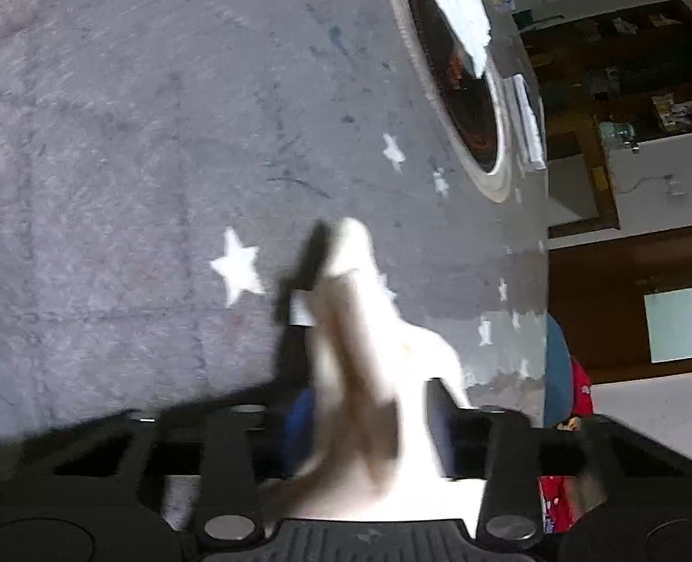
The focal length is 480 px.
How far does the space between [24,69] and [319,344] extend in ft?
0.412

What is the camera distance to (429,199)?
0.994ft

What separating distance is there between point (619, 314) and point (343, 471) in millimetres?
2597

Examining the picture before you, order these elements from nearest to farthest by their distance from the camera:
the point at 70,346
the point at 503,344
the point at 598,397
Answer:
the point at 70,346 → the point at 503,344 → the point at 598,397

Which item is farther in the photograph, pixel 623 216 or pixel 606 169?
pixel 623 216

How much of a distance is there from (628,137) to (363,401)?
9.857 ft

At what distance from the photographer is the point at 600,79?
3716mm

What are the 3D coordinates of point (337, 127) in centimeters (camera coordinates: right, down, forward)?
(-0.5, -7.2, 22.0)

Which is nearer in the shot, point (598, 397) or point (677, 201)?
point (598, 397)

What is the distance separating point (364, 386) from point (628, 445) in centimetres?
8.6

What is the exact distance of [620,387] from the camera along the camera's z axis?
1.822m

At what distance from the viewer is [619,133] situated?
2.471 m

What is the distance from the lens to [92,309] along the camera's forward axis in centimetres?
11.0

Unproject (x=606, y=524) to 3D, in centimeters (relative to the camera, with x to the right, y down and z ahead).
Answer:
(3.7, 3.5, 5.5)

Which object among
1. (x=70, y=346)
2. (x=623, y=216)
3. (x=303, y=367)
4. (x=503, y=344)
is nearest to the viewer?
(x=70, y=346)

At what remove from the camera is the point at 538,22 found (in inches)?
156.86

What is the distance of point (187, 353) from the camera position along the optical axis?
0.133m

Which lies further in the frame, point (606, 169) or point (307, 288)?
point (606, 169)

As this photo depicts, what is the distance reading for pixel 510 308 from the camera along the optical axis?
0.440 metres

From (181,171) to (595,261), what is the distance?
8.655ft

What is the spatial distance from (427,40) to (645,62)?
4105 millimetres

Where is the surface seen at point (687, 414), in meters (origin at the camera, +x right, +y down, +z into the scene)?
(1.400, 0.563, 1.567)

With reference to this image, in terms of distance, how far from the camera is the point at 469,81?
46.9cm
